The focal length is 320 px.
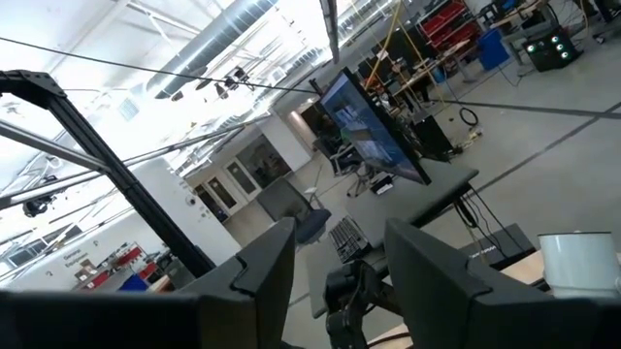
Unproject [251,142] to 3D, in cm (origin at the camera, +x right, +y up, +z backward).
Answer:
(-91.9, 51.4, -493.9)

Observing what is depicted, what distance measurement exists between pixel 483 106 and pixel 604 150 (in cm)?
252.6

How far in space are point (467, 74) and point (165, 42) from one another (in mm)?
4807

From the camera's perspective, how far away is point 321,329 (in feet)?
8.41

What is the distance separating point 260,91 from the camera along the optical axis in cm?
492.8

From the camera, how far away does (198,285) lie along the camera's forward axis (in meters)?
0.06

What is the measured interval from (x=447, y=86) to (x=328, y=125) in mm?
2296

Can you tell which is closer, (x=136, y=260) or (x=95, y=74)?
(x=95, y=74)

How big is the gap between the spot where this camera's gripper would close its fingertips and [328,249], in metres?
1.45

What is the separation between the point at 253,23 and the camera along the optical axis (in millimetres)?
3455

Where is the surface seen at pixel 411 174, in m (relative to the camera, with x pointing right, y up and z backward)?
(0.322, 0.003, -1.002)

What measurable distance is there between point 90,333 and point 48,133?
436.3 centimetres

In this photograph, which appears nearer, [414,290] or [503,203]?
[414,290]

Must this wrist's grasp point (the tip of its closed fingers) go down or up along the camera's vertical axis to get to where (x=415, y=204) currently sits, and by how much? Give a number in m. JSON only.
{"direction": "down", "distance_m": 0.085}

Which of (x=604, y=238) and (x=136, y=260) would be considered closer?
(x=604, y=238)

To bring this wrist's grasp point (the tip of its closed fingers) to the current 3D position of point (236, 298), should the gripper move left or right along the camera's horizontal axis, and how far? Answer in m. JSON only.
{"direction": "left", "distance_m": 0.024}

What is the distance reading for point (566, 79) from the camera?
141.59 inches

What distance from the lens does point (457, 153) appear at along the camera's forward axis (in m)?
3.75

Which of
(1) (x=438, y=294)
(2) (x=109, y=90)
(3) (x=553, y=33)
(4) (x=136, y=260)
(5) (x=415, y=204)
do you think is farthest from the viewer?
(4) (x=136, y=260)

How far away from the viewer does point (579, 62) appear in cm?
371.4

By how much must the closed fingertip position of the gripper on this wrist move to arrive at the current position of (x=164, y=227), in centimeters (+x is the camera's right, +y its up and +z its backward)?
(-33.3, -9.5, -58.5)

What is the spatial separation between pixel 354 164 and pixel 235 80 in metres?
2.08

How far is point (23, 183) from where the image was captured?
368.4 cm

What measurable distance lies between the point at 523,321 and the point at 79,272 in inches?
218.30

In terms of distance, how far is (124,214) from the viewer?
445.2 cm

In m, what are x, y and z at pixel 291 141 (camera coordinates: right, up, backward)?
(-0.302, 0.553, -5.023)

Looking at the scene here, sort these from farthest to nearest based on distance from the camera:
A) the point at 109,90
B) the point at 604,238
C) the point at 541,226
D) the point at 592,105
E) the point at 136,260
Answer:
the point at 136,260 → the point at 109,90 → the point at 592,105 → the point at 541,226 → the point at 604,238
